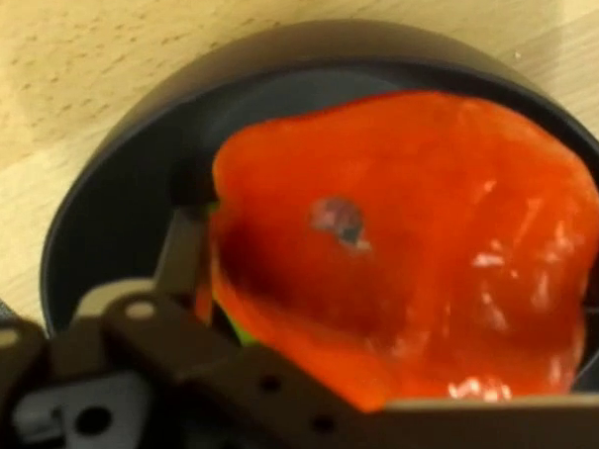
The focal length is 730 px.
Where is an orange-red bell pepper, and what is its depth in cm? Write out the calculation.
Position in the image: (410, 242)
Opposite edges: (208, 228), (589, 272)
Apparent span = √((589 - 208)² + (272 - 228)²) = 384 px
Physical span ≈ 7.5 cm
Distance from the camera = focal length · physical span / apparent span = 730 · 7.5 / 384 = 14.3 cm
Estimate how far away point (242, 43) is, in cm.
20.6
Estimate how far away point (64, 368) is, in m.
0.11
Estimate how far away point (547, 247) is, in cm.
13.1
